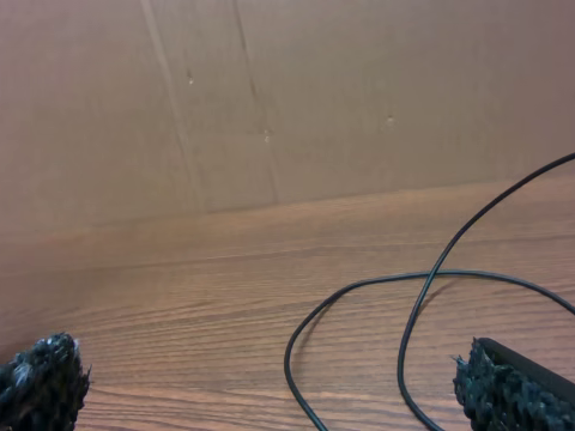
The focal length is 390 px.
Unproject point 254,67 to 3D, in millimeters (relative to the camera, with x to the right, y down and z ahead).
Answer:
(-49, -219, 573)

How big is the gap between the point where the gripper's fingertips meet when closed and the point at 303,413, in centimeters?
23.1

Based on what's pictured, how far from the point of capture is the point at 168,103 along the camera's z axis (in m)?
0.620

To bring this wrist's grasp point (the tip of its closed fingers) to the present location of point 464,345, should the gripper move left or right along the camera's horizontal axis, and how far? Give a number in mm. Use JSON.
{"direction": "right", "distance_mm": 147}

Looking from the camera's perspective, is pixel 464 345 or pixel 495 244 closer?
pixel 464 345

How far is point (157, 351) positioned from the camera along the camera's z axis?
38.8cm

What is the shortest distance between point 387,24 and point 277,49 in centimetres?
15.4

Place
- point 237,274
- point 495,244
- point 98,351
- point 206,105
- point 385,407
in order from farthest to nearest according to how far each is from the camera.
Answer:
point 206,105 → point 237,274 → point 495,244 → point 98,351 → point 385,407

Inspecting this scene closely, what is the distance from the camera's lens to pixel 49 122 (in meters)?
0.672

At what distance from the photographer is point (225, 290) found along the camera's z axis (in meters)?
0.462

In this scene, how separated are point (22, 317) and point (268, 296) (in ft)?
1.099

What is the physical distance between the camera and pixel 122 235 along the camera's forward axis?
2.216 feet

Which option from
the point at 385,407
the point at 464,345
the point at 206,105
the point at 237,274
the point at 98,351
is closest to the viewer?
the point at 385,407

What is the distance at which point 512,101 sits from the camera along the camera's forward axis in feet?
1.728

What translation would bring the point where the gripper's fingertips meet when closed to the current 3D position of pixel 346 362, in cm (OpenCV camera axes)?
(5.2, 9.0, 23.6)

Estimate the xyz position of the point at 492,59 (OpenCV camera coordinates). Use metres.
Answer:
(0.269, -0.205, 0.509)

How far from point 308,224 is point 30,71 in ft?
1.743

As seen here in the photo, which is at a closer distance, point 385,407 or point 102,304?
point 385,407

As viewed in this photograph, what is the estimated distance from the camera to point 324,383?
0.315 meters

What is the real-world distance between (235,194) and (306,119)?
7.03 inches

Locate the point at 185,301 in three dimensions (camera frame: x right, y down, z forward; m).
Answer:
(-0.122, 0.101, 0.459)

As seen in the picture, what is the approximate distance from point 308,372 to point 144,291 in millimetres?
263

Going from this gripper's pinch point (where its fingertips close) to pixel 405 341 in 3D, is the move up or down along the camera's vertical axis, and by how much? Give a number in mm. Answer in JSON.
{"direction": "down", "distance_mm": 74}

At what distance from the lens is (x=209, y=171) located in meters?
0.658

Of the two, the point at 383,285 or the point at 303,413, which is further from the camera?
the point at 383,285

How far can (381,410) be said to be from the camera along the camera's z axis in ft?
0.932

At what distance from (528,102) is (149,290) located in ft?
1.838
